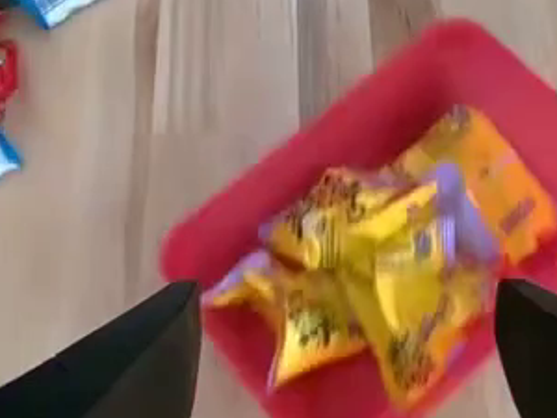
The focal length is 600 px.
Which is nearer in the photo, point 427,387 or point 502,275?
point 427,387

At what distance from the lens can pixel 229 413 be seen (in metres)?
0.301

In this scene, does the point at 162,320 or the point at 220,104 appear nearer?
the point at 162,320

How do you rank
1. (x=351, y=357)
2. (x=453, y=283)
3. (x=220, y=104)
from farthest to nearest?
(x=220, y=104), (x=351, y=357), (x=453, y=283)

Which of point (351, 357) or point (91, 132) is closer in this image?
point (351, 357)

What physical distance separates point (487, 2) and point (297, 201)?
0.571ft

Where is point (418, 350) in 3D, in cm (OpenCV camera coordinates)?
(6.0, 6.0, 25.3)

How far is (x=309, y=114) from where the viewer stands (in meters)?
0.348

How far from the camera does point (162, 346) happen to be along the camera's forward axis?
0.276 ft

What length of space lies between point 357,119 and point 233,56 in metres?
0.110

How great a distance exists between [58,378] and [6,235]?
308 millimetres

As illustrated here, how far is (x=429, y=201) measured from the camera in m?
0.282

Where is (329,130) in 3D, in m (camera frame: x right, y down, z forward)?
(0.025, -0.037, 0.284)

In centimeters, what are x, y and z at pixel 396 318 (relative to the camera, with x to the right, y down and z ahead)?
(5.3, 4.8, 26.6)

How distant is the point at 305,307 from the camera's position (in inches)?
10.91

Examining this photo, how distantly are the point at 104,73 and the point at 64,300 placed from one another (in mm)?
141

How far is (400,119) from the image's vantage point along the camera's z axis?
0.321 m

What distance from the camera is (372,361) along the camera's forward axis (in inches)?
11.52

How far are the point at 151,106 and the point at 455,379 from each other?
23.4 cm

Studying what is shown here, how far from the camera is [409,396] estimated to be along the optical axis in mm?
250

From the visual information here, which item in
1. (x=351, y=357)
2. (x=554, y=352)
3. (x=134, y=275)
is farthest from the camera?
(x=134, y=275)

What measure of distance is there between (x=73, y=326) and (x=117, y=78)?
5.93 inches

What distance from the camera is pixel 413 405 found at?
0.241m
